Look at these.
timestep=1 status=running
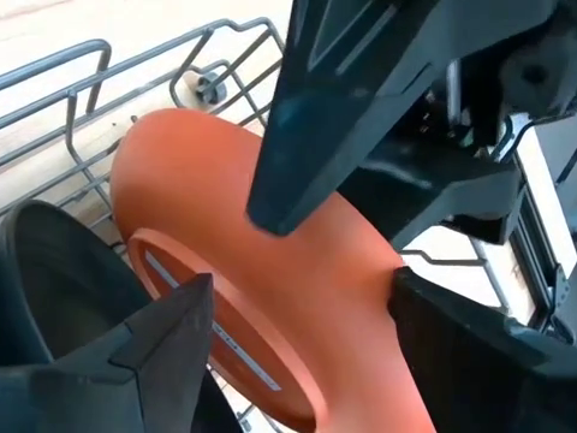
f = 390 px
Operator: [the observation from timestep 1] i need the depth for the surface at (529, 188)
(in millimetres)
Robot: 592 mm
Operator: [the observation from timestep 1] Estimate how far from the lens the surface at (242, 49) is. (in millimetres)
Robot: 338 mm
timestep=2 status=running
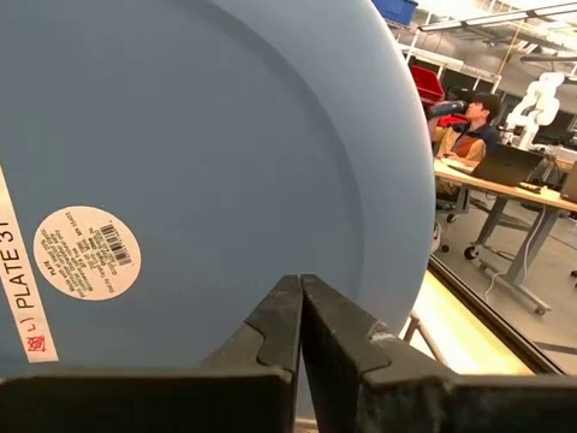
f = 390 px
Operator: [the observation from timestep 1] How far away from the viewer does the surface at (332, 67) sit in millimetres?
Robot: 81 mm
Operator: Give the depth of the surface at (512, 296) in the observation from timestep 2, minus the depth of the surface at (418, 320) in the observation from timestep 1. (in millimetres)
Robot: 2791 mm
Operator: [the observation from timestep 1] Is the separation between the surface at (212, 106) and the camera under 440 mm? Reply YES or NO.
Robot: YES
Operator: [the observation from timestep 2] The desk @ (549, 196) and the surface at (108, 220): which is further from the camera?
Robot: the desk @ (549, 196)
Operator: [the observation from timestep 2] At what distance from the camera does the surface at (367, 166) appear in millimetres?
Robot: 135 mm
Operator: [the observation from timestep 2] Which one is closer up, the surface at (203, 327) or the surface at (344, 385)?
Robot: the surface at (344, 385)
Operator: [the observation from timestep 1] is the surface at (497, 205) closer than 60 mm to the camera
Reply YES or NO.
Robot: NO
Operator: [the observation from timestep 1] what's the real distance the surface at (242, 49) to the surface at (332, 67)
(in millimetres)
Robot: 286 mm
